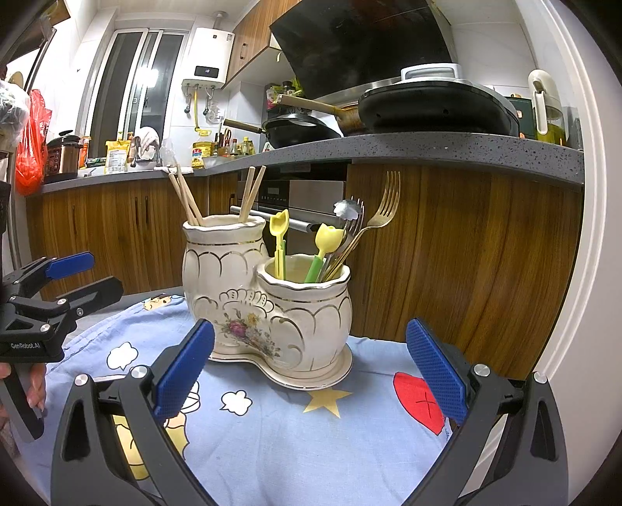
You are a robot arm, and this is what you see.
How far is the small silver spoon at (347, 208) from where the picture was taken?
22.6 cm

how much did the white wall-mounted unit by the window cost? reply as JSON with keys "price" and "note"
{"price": null, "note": "can't tell the price from the photo"}

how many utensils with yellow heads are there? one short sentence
There are two utensils with yellow heads.

Tell me by how much pixel (390, 140) is farther from the camera than the gold fork at (383, 212).
12.6 cm

i need the depth for pixel (426, 99)
25.5 cm

Work out how far the cream double holder at (268, 304) is from the gold fork at (383, 212).
13.2 cm

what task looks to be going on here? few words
sorting utensils in a holder

